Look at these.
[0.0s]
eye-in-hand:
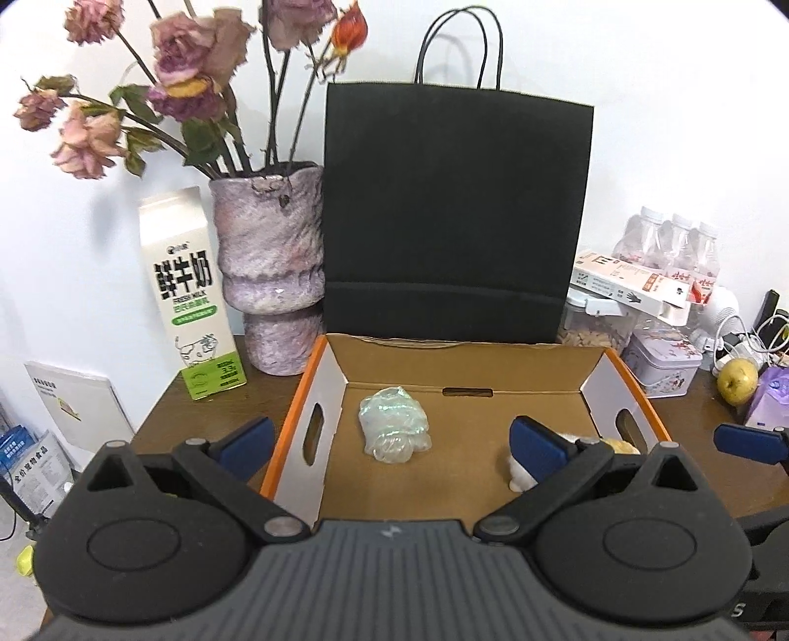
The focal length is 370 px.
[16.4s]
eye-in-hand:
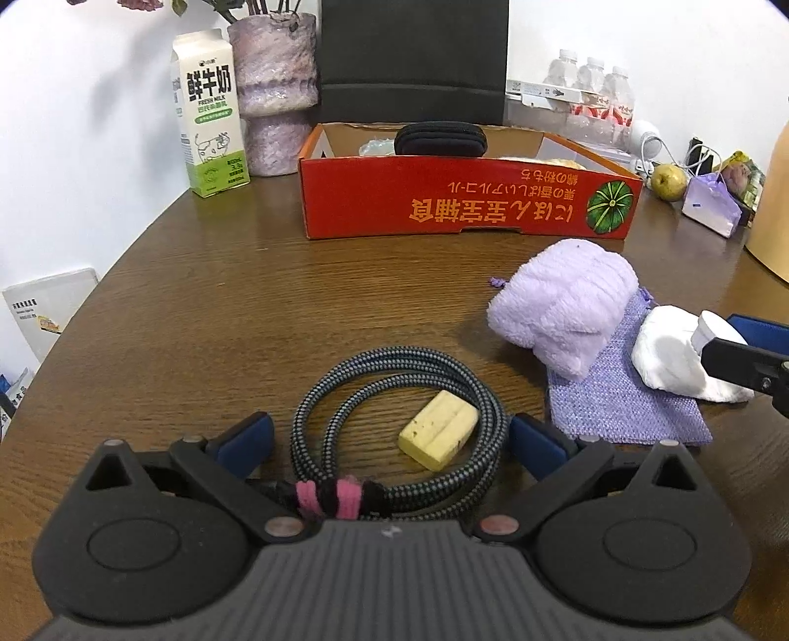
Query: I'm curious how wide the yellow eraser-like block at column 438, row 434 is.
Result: About 0.02 meters, judging by the image.
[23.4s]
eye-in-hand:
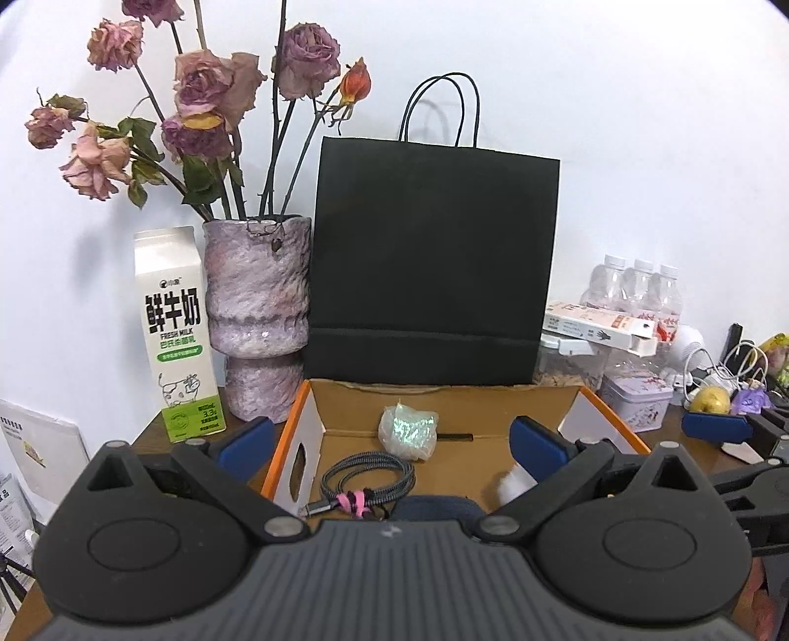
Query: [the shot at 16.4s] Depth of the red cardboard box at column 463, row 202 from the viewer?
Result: Approximately 0.29 meters.
